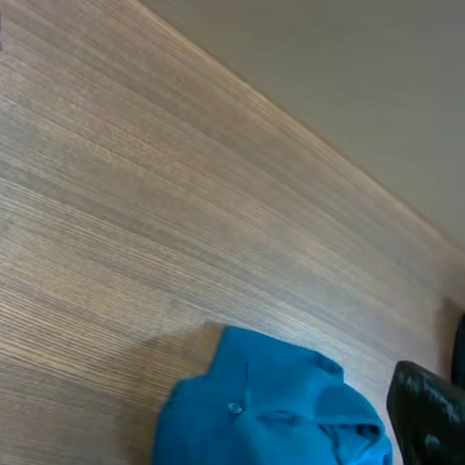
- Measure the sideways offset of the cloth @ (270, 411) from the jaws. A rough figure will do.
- Just about 7 cm right.
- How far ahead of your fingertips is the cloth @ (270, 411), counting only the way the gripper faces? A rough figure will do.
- About 17 cm along the axis.
